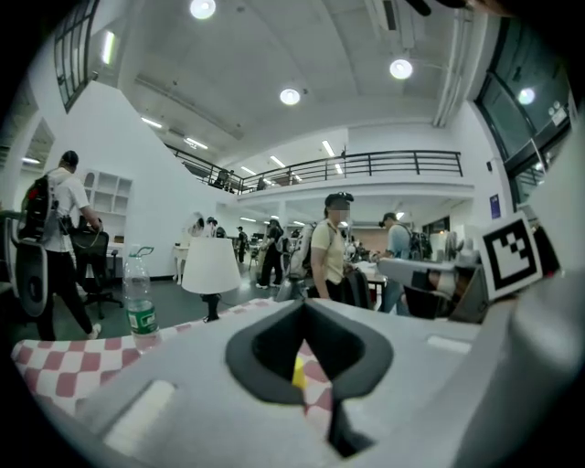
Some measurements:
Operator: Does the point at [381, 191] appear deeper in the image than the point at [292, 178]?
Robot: No.
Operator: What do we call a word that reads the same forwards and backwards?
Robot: A word that reads the same in both directions is called a palindrome.
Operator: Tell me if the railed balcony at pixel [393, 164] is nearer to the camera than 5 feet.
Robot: No.
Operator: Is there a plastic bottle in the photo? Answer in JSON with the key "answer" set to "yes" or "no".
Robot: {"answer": "yes"}
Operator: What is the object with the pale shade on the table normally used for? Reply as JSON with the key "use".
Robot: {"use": "giving light"}
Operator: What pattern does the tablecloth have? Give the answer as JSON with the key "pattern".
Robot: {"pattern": "checkered"}
